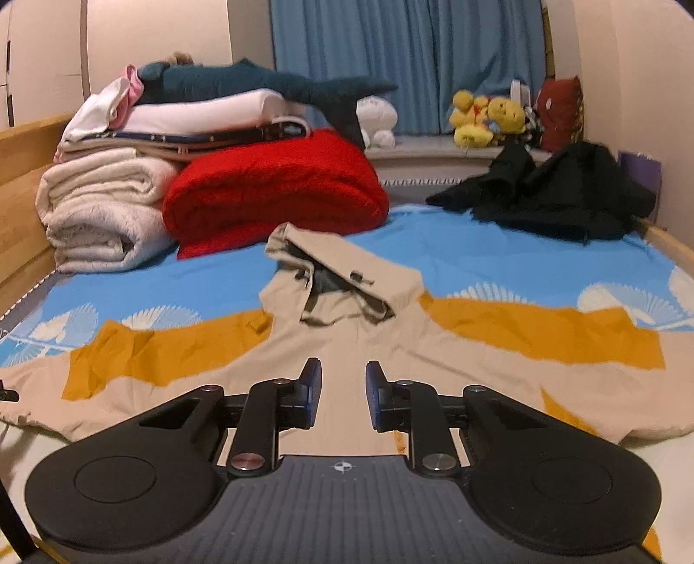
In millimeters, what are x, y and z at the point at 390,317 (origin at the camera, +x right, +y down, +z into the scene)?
(65, 36, 463)

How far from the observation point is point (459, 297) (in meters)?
0.515

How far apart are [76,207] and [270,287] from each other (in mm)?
782

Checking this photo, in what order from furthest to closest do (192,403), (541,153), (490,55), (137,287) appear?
(490,55) > (541,153) > (137,287) > (192,403)

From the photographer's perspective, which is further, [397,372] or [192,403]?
[397,372]

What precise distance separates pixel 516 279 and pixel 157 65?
3.881 feet

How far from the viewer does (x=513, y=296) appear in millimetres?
507

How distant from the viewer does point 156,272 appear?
2.478 feet

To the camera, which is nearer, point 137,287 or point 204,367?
point 204,367

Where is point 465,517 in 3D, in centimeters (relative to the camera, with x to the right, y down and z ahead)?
(2.0, 3.7, 4.1)

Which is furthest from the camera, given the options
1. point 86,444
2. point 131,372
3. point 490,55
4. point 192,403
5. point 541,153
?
point 490,55

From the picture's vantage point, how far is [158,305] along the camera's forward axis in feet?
2.020

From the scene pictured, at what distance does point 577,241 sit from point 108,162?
52.51 inches

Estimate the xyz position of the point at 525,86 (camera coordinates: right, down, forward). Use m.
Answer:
(0.995, -1.131, 1.311)

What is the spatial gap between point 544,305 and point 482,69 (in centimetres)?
178.4

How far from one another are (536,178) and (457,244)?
37.6cm

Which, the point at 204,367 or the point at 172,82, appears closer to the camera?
the point at 204,367

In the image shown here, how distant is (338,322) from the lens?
482 mm

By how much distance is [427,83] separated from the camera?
5.098ft

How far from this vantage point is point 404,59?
1492 millimetres

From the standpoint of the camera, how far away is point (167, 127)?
0.743 m

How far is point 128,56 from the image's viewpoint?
925 mm

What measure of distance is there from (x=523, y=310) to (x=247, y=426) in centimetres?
47.5
